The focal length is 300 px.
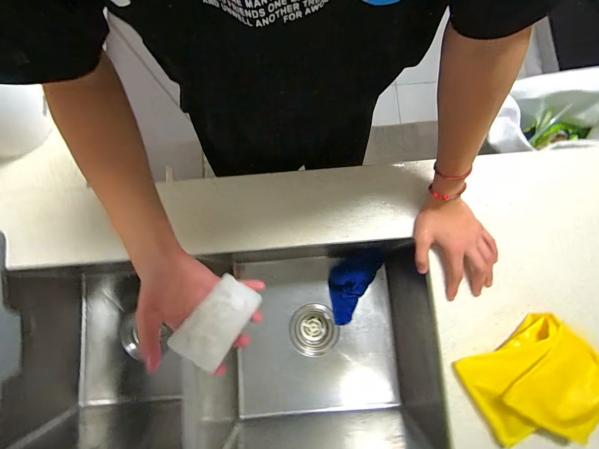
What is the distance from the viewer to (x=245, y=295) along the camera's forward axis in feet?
1.201

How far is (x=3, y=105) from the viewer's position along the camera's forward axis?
46.4 cm

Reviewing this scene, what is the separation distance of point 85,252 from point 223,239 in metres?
0.230

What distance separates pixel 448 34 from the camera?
28.2 cm

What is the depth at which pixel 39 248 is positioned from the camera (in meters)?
0.487

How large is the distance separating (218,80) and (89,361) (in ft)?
2.117

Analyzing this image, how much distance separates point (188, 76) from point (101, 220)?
0.969 feet

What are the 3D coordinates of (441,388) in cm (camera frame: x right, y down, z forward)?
(21.4, 24.7, 45.0)

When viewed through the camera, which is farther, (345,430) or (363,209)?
(345,430)

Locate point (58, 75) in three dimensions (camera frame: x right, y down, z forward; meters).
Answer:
(-0.240, -0.149, 0.305)

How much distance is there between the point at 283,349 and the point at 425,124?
111.9 cm

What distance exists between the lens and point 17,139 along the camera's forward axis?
1.589 feet

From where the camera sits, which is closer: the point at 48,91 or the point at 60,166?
the point at 48,91

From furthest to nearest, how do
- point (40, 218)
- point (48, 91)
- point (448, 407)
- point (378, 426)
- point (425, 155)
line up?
point (425, 155) > point (378, 426) > point (40, 218) > point (448, 407) > point (48, 91)

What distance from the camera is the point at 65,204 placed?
50.2cm

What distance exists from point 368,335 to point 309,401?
0.611 ft

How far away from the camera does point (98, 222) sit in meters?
0.510

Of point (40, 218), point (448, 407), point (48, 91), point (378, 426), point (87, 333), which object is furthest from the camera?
point (87, 333)

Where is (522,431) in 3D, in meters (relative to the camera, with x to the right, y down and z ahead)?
(0.306, 0.284, 0.406)

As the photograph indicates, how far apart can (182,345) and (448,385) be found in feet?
1.245

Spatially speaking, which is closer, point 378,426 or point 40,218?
point 40,218

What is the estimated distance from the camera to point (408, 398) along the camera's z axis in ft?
1.952

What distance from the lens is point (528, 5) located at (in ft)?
0.712
